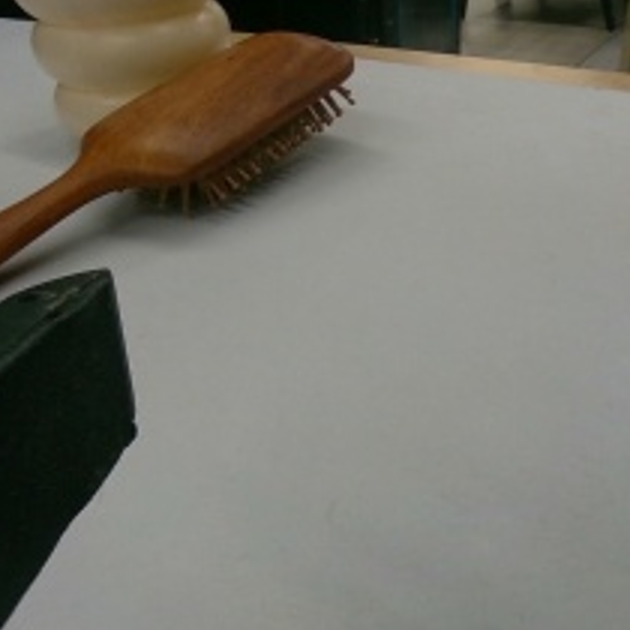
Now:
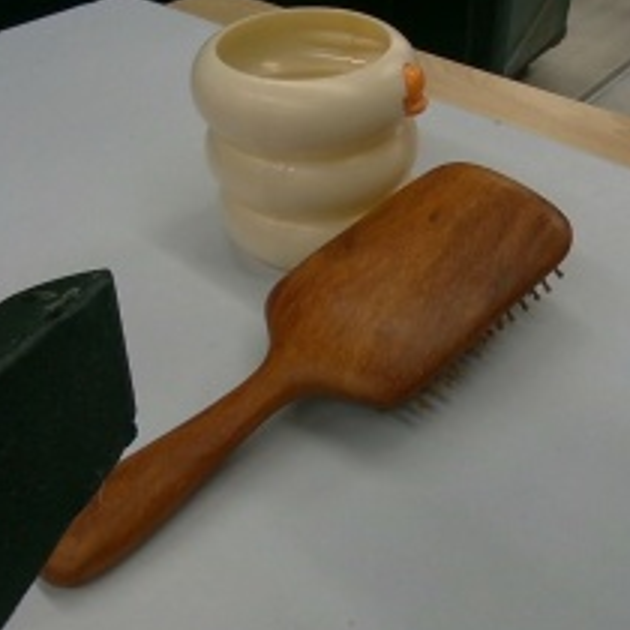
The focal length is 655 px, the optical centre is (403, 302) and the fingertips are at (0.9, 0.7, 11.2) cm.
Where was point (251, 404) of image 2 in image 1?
[56, 193]
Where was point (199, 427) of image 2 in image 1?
[5, 214]
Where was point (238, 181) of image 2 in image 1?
[61, 65]
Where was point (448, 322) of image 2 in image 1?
[235, 117]
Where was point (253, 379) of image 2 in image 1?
[62, 178]
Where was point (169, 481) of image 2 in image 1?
out of view
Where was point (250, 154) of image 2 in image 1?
[64, 28]
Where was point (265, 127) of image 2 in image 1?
out of view
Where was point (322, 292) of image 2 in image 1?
[125, 114]
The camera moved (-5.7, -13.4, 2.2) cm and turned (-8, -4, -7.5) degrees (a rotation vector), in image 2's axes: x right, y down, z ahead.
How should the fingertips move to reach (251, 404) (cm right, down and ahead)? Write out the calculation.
In image 1: (56, 193)
Lens distortion: small
Without the rotation = (56, 193) rotated by (8, 4, 7.5) degrees = (124, 59)
Parallax in y = 59 - 404 = -345 px
Pixels from centre = 59 - 302 = -243 px
Depth = (focal length * move down - pixels from centre * move ahead) / parallax = (655 * (-13.4) - (-243) * 2.2) / (-345) = (-8777 - (-534.6)) / (-345) = -8242.4 / (-345) = 23.9 cm
Right of the camera = (x - centre x) * depth / focal length = (251 - 403) * 23.9 / 655 = -5.5 cm
Down from the camera = (y - centre y) * depth / focal length = (404 - 302) * 23.9 / 655 = 3.7 cm
Offset = (right, down, depth) - fingertips = (-5.5, 3.7, 23.9) - (0.9, 0.7, 11.2) = (-6.4, 3.0, 12.7) cm
Is that point where the fingertips would close? no
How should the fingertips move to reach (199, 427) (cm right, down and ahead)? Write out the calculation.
In image 1: (5, 214)
Lens distortion: small
Without the rotation = (5, 214) rotated by (8, 4, 7.5) degrees = (73, 75)
Parallax in y = 75 - 427 = -352 px
Pixels from centre = 75 - 302 = -227 px
Depth = (focal length * move down - pixels from centre * move ahead) / parallax = (655 * (-13.4) - (-227) * 2.2) / (-352) = (-8777 - (-499.4)) / (-352) = -8277.6 / (-352) = 23.5 cm
Right of the camera = (x - centre x) * depth / focal length = (199 - 403) * 23.5 / 655 = -7.3 cm
Down from the camera = (y - centre y) * depth / focal length = (427 - 302) * 23.5 / 655 = 4.5 cm
Offset = (right, down, depth) - fingertips = (-7.3, 4.5, 23.5) - (0.9, 0.7, 11.2) = (-8.2, 3.8, 12.3) cm
Is that point where the fingertips would close? no
